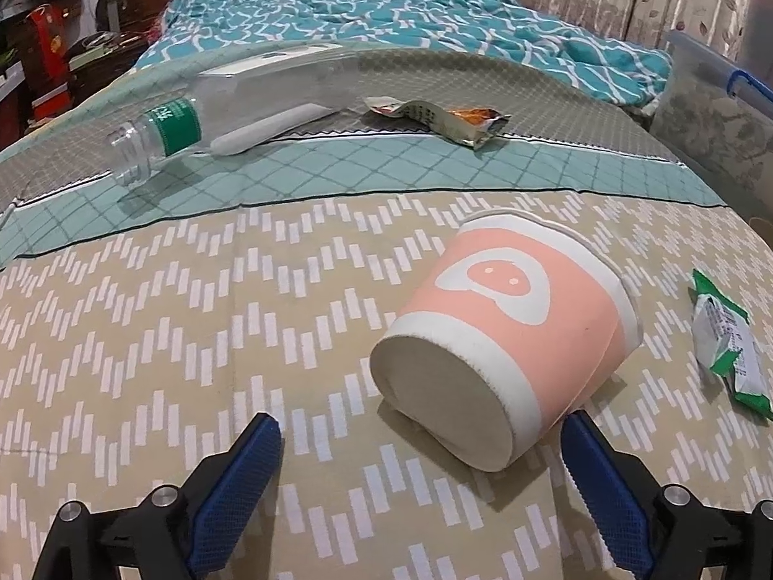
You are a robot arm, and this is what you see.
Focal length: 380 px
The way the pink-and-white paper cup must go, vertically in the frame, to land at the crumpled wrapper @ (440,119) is up.
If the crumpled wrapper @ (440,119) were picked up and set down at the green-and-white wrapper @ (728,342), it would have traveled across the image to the right.
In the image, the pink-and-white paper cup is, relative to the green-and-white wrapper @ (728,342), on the left.
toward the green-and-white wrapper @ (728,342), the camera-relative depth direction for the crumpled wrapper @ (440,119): closer
